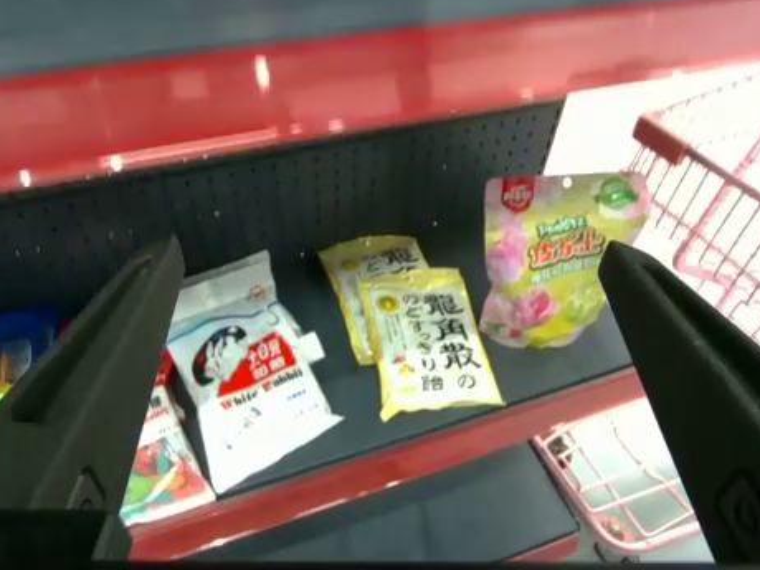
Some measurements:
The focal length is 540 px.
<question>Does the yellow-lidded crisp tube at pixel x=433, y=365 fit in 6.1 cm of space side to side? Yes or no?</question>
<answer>No</answer>
